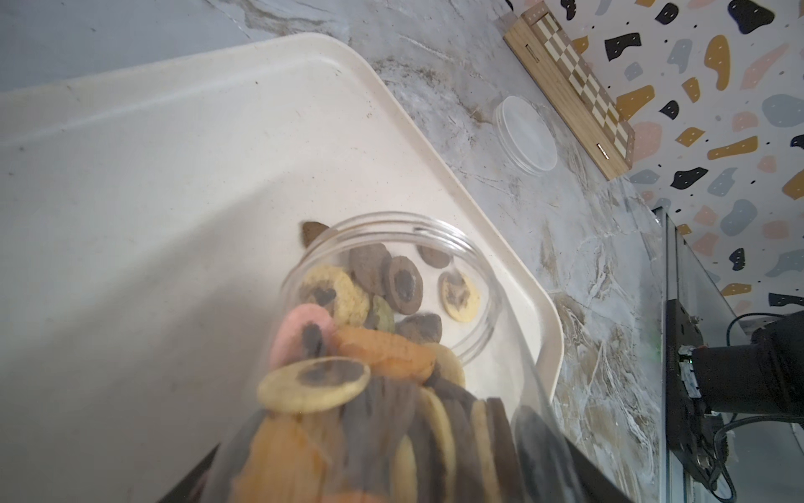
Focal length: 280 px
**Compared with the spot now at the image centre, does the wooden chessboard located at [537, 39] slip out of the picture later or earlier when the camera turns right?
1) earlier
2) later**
2

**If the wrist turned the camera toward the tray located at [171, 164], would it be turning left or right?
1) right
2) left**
2

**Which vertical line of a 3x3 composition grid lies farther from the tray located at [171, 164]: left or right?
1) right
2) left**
1

